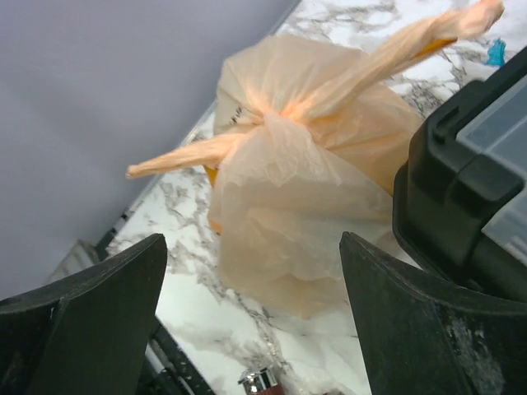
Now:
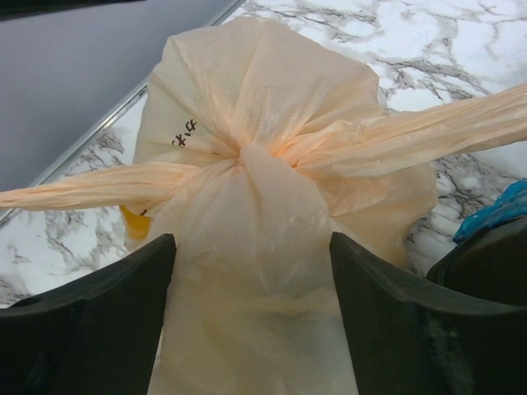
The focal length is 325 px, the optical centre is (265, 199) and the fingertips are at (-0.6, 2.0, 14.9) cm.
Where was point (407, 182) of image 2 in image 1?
[375, 120]
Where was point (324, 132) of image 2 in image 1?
[312, 96]
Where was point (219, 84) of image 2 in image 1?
[251, 81]
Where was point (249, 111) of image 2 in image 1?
[267, 93]
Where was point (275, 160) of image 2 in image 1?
[282, 118]
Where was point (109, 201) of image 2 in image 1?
[196, 160]
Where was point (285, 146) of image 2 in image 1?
[290, 112]
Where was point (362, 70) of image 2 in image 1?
[351, 56]
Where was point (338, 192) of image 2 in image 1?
[322, 130]
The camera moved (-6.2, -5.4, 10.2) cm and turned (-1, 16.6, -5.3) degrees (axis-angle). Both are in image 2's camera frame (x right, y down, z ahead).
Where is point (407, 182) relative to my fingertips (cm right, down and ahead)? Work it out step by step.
Match in image 1: (375, 120)
Lens distortion: small
With the camera's turn undone = (375, 120) rotated by (1, -16.6, 5.3) degrees = (284, 124)
Disparity in x = 284 - 407 = -123 px
Pixels from centre = 284 - 265 = 19 px
Depth = (focal length · move right - pixels from centre · move ahead) / disparity = (325 · (-6.2) - 19 · 10.2) / (-123) = (-2015 - 193.8) / (-123) = -2208.8 / (-123) = 18.0 cm
Right of the camera = (x - centre x) · depth / focal length = (407 - 265) · 18.0 / 325 = 7.9 cm
Down from the camera = (y - centre y) · depth / focal length = (182 - 199) · 18.0 / 325 = -0.9 cm
From the fingertips = (right, down, depth) - fingertips = (7.9, -0.9, 18.0) - (-0.6, 2.0, 14.9) = (8.5, -2.9, 3.1) cm
Between the fingers? no
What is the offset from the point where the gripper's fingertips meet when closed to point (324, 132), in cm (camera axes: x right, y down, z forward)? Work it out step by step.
Match in image 1: (312, 96)
Lens distortion: small
With the camera's turn undone = (312, 96) rotated by (1, -16.6, 5.3) degrees = (227, 91)
Disparity in x = 227 - 324 = -97 px
Pixels from centre = 227 - 265 = -38 px
Depth = (focal length · move right - pixels from centre · move ahead) / disparity = (325 · (-6.2) - (-38) · 10.2) / (-97) = (-2015 - (-387.6)) / (-97) = -1627.4 / (-97) = 16.8 cm
Right of the camera = (x - centre x) · depth / focal length = (324 - 265) · 16.8 / 325 = 3.0 cm
Down from the camera = (y - centre y) · depth / focal length = (132 - 199) · 16.8 / 325 = -3.5 cm
From the fingertips = (right, down, depth) - fingertips = (3.0, -3.5, 16.8) - (-0.6, 2.0, 14.9) = (3.6, -5.5, 1.9) cm
Between the fingers? no
